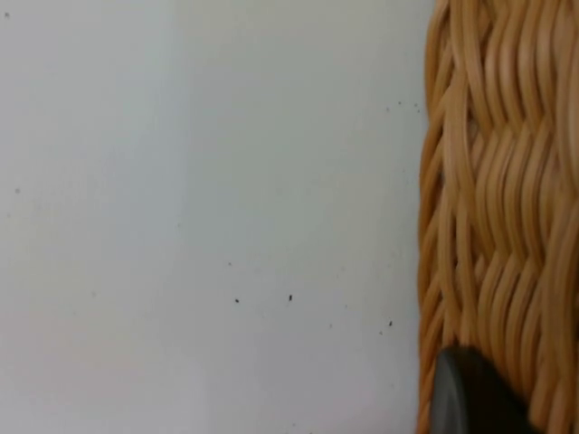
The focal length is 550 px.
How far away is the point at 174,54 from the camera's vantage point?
4.93 inches

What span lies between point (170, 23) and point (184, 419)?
0.303 feet

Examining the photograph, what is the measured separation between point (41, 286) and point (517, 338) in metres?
0.10

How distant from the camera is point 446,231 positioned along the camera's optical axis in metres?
0.12

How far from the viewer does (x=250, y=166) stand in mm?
135

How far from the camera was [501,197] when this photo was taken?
105 millimetres

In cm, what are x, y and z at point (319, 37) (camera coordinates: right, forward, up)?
(0.7, 13.9, 4.7)

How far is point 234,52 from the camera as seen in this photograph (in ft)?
0.43

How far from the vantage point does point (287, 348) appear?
144 mm

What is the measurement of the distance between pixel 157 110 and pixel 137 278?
0.125 feet

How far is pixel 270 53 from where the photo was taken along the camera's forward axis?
0.14 metres

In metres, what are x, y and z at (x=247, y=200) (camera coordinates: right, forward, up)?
(-0.011, 0.136, 0.007)

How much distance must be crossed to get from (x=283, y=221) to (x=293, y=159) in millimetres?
16

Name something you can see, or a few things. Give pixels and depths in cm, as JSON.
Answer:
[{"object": "woven wall", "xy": [488, 227], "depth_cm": 10.8}]

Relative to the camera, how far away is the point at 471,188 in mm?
111
